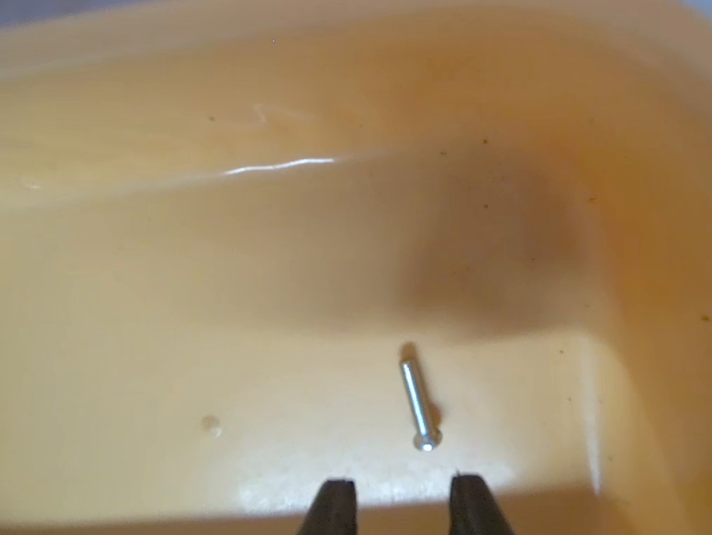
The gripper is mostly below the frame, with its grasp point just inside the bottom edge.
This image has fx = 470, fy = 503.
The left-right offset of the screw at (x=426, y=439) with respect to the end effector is 8 millimeters to the right.
